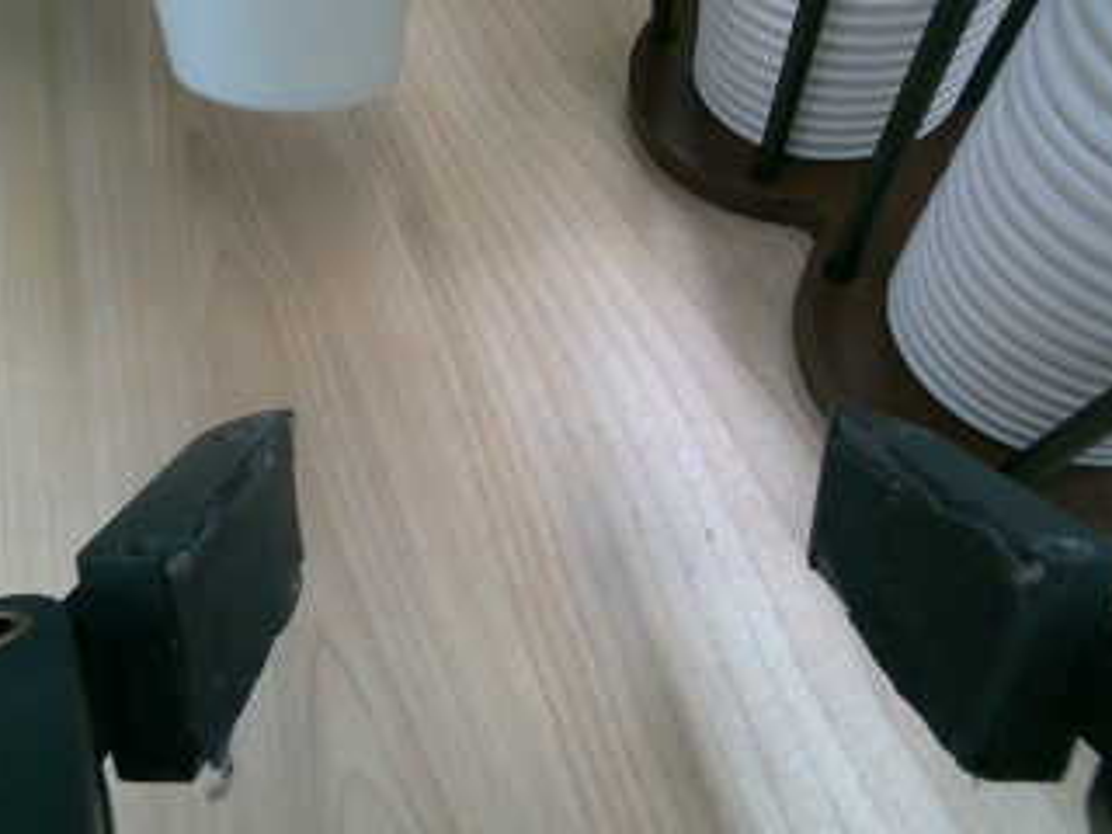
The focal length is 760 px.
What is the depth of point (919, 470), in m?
0.079
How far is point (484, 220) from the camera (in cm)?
23.0
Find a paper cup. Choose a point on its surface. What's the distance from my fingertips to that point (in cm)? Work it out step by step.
Where the fingertips would meet: at (555, 460), depth ≈ 11.2 cm
Paper cup: at (265, 53), depth ≈ 15.8 cm
Ahead = object depth - fingertip depth = 15.8 - 11.2 = 4.6 cm
Right of the fingertips ≈ -5.7 cm
Down from the fingertips ≈ -8.3 cm
Total distance = sqrt(ahead^2 + right^2 + down^2) = sqrt(4.6^2 + (-5.7)^2 + (-8.3)^2) = 11.1 cm
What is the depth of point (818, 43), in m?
0.179
